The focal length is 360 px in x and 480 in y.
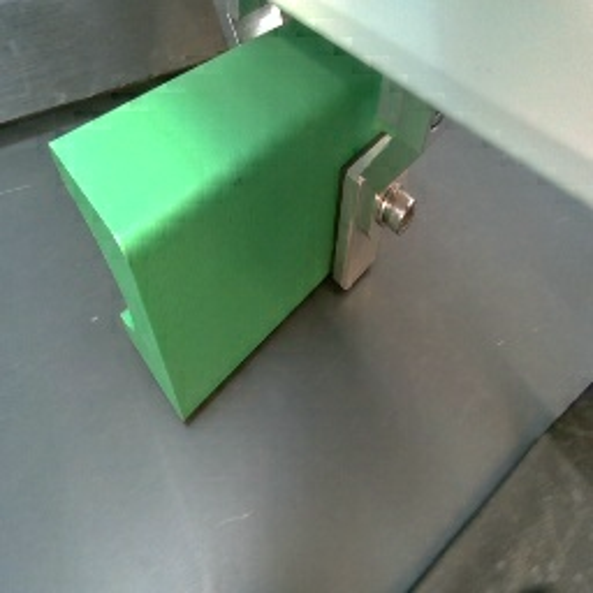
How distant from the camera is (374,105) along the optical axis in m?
0.116

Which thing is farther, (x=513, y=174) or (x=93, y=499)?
(x=513, y=174)

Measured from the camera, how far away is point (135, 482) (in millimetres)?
105

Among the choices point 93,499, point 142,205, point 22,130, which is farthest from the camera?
point 22,130

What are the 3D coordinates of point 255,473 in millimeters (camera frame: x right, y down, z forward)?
(-10, 39, 108)

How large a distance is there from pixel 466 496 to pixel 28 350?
5.79 inches

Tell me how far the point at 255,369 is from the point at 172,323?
0.037 m

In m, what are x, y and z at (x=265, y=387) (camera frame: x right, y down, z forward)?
(-0.008, 0.022, 0.121)

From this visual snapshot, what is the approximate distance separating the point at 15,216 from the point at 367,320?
0.151 meters

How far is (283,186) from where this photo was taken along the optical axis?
0.338 feet

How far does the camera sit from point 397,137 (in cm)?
11.9

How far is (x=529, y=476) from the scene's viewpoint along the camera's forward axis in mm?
104

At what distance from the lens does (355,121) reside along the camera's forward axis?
11.3 centimetres

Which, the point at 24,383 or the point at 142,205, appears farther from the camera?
the point at 24,383

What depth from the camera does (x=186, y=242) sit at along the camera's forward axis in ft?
0.283

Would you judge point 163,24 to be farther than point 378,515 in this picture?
Yes

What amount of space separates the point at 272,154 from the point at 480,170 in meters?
0.135

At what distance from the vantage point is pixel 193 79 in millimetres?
102

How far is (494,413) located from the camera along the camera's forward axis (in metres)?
0.120

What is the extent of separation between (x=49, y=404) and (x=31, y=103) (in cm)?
12.2

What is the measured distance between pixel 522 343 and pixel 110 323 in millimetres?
152

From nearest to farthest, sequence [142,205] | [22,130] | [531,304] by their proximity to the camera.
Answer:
[142,205] < [531,304] < [22,130]

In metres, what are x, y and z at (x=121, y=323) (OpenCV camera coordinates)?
(-0.061, 0.007, 0.131)
